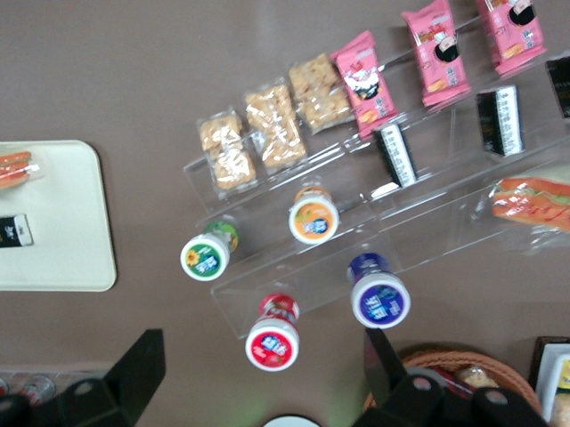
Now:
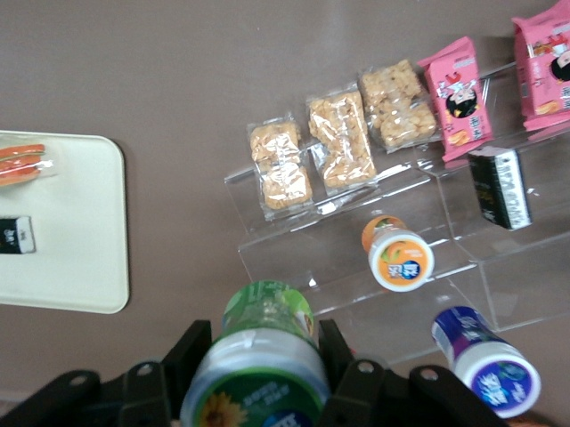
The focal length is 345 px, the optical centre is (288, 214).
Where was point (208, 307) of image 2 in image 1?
[185, 279]
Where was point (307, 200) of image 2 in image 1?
[251, 180]
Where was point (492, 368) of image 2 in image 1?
[372, 291]
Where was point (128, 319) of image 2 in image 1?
[118, 296]
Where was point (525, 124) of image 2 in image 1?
[424, 100]
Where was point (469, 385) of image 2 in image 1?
[357, 306]
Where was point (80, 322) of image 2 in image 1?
[78, 301]
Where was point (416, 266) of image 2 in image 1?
[324, 222]
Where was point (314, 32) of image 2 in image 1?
[247, 36]
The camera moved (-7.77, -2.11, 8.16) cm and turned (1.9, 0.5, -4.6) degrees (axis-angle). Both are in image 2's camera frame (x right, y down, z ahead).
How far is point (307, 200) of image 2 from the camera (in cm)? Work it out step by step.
Match in image 1: (251, 180)
Lens distortion: small
Corrected for the turn = (251, 180) rotated by (-1.9, -0.5, 4.6) degrees = (250, 189)
Disparity in x = 250 - 307 = -57 px
Pixels from centre = 250 - 288 = -38 px
Depth = (focal length · move right - pixels from centre · move ahead) / disparity = (345 · (-7.77) - (-38) · 8.16) / (-57) = (-2680.65 - (-310.08)) / (-57) = -2370.57 / (-57) = 41.6 cm
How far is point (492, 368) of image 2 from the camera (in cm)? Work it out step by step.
Match in image 1: (372, 291)
Lens distortion: small
Corrected for the turn = (372, 291) rotated by (-1.9, -0.5, 4.6) degrees = (363, 309)
Disparity in x = 363 - 492 = -129 px
Pixels from centre = 363 - 288 = 75 px
Depth = (focal length · move right - pixels from centre · move ahead) / disparity = (345 · (-7.77) - 75 · 8.16) / (-129) = (-2680.65 - 612) / (-129) = -3292.65 / (-129) = 25.5 cm
